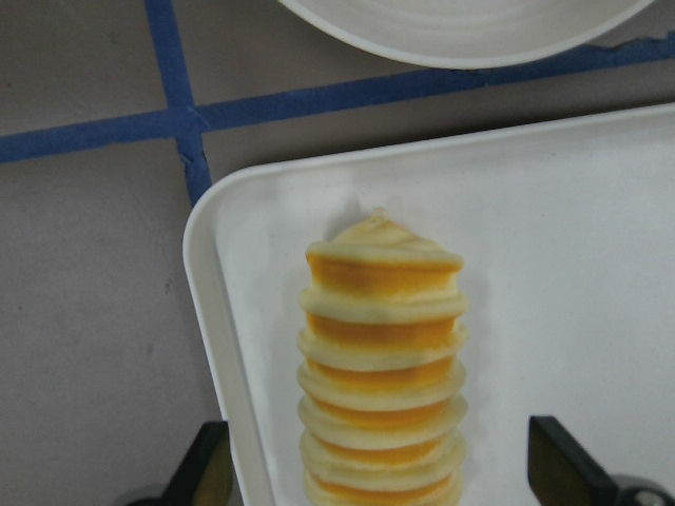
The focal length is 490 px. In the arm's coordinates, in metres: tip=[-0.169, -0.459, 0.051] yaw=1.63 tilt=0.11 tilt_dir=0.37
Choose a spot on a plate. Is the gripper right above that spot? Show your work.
Plate: at (556, 210)
Going straight down, the gripper lands at: (371, 408)
Error right in the picture: about 0.080 m
Error up in the picture: about 0.063 m
Picture right, in the arm's axes = (cos(yaw), sin(yaw)) = (cos(1.63), sin(1.63)) = (-0.059, 0.998)
Picture up, in the arm's axes = (-sin(yaw), cos(yaw)) = (-0.998, -0.059)
Move = error right * picture right + error up * picture up = 0.080 * (-0.059, 0.998) + 0.063 * (-0.998, -0.059) = (-0.068, 0.076) m
Target = tip + move = (-0.169, -0.459) + (-0.068, 0.076) = (-0.237, -0.383) m
Distance to move = sqrt((-0.068)^2 + 0.076^2) = 0.102 m
Lined up (within 0.02 m)? 0.102 >= 0.02, so no
